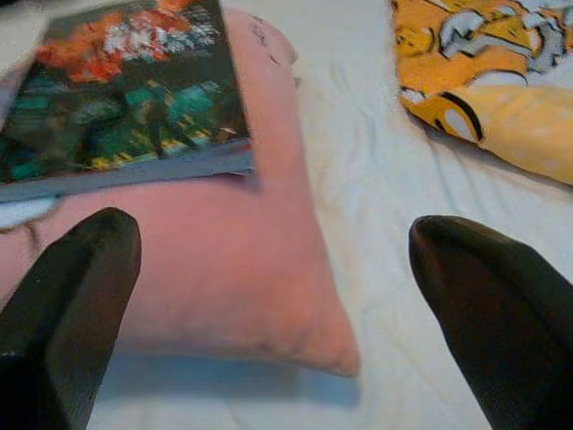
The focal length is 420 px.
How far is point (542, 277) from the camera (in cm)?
6.7
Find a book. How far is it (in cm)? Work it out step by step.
Position in the image: (128, 98)
Endpoints: (11, 105), (236, 79)
Size in the image = sqrt((236 - 11)**2 + (105 - 79)**2) = 226 px
Actual size ~ 14.5 cm
Distance = focal length * actual size / size in the image = 420 * 14.5 / 226 = 26.9 cm
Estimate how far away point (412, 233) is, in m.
0.10
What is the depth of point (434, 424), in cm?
23.2
